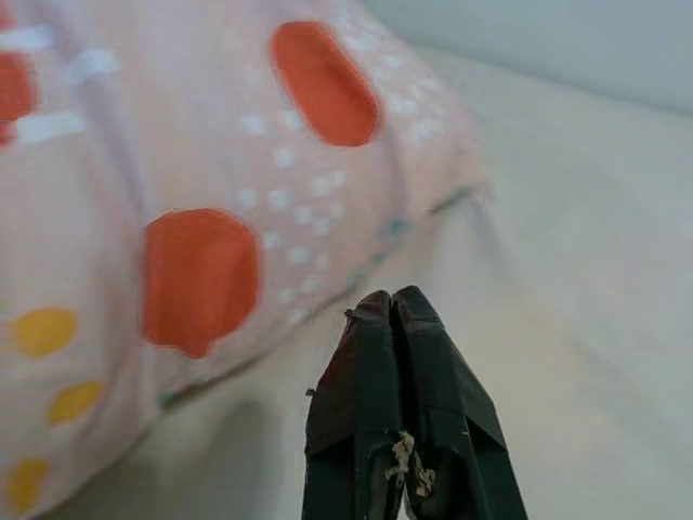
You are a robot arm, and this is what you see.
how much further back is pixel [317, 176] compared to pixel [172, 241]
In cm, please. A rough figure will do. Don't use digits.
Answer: six centimetres
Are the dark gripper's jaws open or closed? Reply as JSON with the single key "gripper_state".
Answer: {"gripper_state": "closed"}
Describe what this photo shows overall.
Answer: A pale pink pillow-like item with a printed pattern of orange, yellow and white marks fills the upper left, resting on a plain off-white surface. A dark gripper points up into the view from the bottom, and the background at the top right is pale and plain.
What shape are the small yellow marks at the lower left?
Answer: Roughly oval
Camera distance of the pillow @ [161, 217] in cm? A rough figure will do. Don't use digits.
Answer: twelve centimetres
